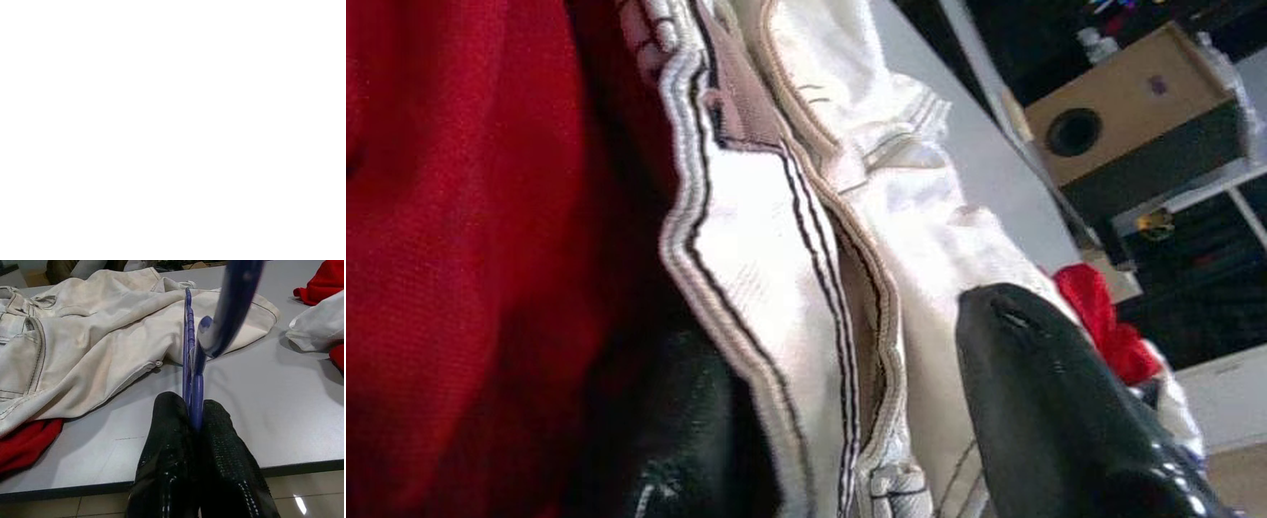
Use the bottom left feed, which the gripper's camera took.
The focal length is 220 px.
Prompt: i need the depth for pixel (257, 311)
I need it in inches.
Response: 12.4 inches

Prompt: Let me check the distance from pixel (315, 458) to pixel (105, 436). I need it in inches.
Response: 6.6 inches

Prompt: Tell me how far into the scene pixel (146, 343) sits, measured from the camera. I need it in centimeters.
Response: 26.1 centimeters

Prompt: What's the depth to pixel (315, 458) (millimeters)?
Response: 158 millimeters

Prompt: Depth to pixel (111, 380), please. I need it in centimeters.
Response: 22.8 centimeters

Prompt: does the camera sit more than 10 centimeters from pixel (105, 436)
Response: yes

